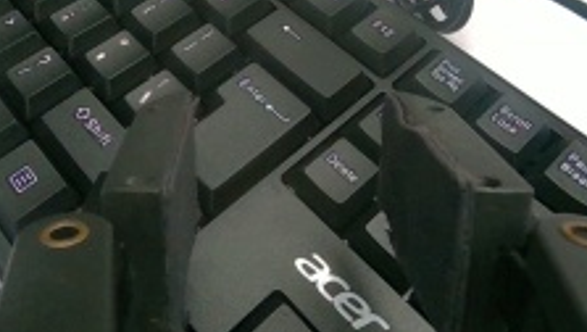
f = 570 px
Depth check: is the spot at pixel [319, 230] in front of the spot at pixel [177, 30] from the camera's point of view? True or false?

true

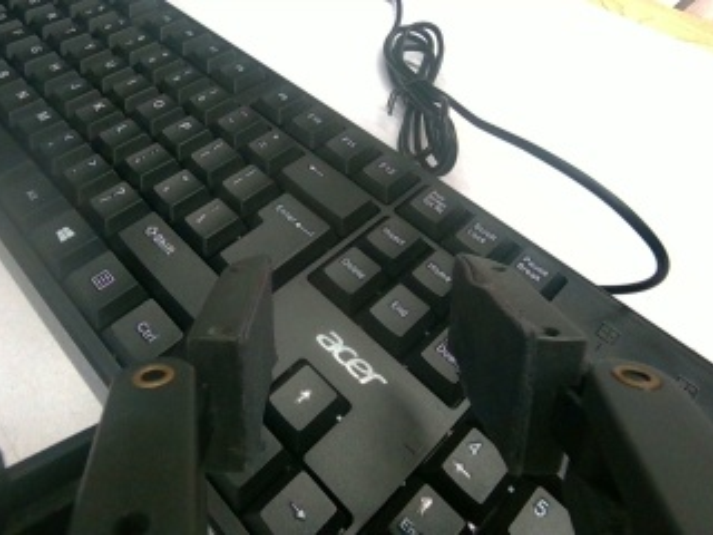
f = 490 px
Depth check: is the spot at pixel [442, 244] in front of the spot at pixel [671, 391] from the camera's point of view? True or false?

false

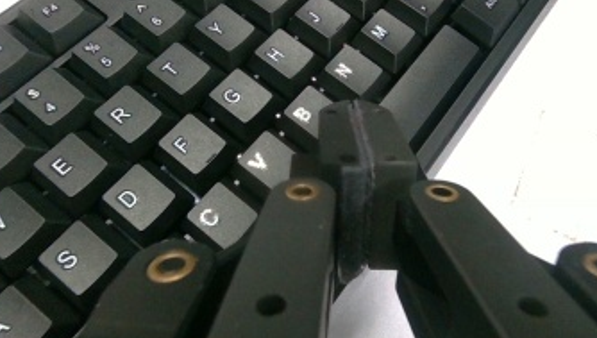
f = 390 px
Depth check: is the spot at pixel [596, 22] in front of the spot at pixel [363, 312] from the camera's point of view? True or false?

false

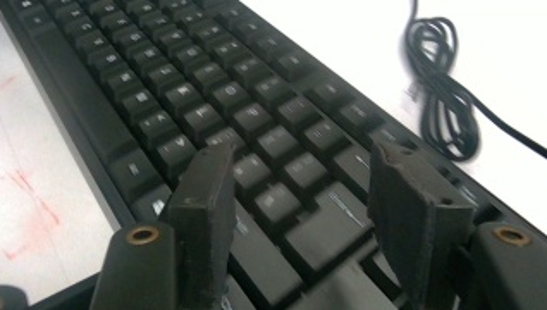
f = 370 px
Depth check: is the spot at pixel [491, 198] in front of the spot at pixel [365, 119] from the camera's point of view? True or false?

true

